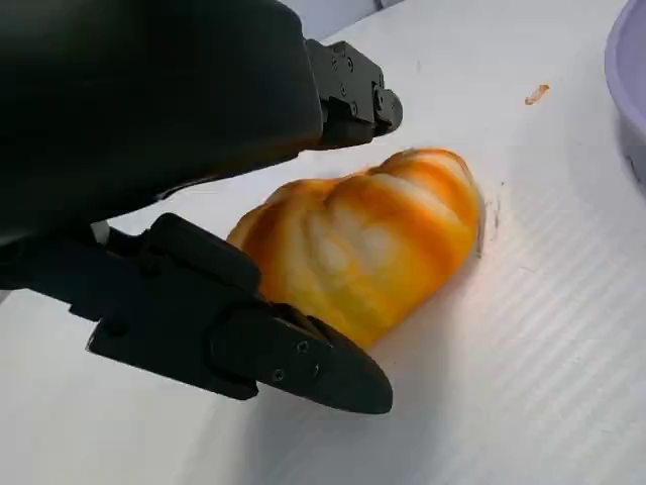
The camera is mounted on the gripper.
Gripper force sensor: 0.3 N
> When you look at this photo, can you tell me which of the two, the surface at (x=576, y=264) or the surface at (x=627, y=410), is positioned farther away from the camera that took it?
The surface at (x=576, y=264)
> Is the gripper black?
Yes, it's black
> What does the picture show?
A black robotic gripper is positioned around a bread-like orange and yellow object on a white surface, with part of a purple round item at the right edge.
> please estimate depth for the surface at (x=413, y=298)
Around 0.131 meters
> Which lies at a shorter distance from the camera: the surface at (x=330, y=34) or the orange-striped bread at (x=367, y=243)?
The orange-striped bread at (x=367, y=243)
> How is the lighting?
Bright, with soft shadows
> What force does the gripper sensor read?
0.3 N
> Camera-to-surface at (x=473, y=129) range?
Around 0.196 meters
